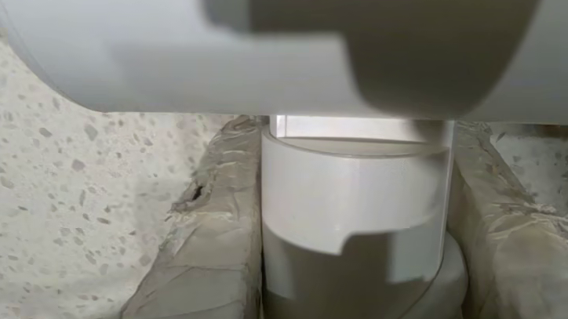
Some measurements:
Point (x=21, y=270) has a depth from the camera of 0.203 m.
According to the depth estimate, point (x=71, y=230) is 0.194 m from the camera.
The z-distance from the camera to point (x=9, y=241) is 0.200 m.
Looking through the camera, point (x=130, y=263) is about 0.195 m away.
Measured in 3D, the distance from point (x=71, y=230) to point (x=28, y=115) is 0.045 m.
